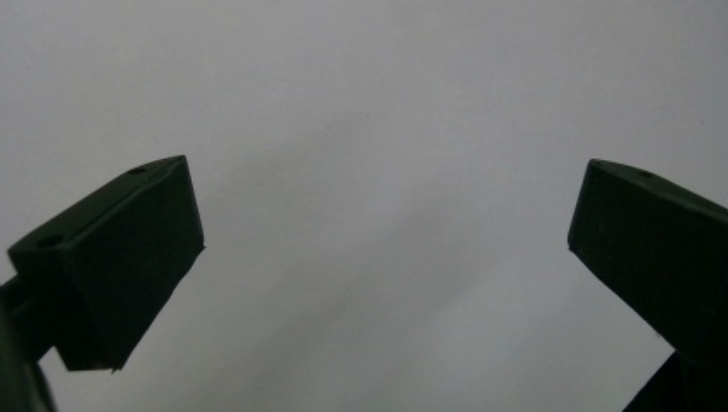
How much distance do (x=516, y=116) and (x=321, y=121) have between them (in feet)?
0.364

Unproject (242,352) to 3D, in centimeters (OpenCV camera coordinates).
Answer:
(-4.7, 5.7, 14.5)

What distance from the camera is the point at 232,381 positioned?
0.459ft

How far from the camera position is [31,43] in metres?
0.215

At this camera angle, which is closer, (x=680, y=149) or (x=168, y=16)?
(x=680, y=149)

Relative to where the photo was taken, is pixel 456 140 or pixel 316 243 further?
pixel 456 140

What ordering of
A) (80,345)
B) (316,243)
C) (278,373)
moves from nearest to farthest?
(80,345)
(278,373)
(316,243)

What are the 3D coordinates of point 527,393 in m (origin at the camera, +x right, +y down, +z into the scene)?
(0.063, 0.073, 0.144)

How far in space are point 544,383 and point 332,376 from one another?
0.084 m

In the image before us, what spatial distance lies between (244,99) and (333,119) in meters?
0.051

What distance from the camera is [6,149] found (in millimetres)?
181

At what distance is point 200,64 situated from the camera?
217 millimetres

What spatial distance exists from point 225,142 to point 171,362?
0.105 m

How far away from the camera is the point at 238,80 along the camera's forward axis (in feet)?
0.699

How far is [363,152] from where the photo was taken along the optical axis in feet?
0.639

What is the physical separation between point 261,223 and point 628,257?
13.9 cm

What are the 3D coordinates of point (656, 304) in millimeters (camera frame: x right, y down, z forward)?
(55, 18, 69)

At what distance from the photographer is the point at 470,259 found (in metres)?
0.170

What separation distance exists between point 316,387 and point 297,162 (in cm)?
10.3

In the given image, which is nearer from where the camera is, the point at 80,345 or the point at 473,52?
the point at 80,345

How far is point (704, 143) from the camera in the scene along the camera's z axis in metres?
0.212

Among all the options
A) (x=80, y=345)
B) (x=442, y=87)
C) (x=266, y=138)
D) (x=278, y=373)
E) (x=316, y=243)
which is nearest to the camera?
(x=80, y=345)

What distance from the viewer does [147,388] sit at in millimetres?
137
